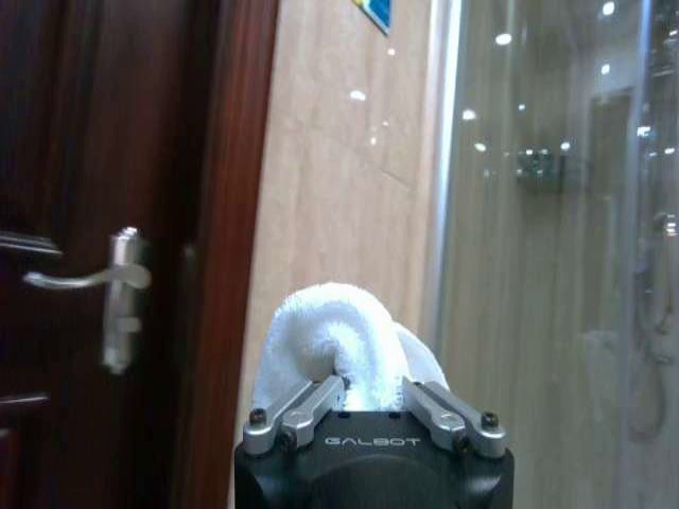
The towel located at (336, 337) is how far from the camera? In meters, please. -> 0.171 metres.
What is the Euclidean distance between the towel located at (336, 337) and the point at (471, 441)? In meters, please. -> 0.072 metres.
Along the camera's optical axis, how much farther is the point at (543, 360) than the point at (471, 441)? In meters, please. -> 0.594 metres.
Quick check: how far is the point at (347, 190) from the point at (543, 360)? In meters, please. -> 0.487 metres.
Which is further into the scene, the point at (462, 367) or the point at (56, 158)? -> The point at (462, 367).
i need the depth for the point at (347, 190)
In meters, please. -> 0.670 metres.
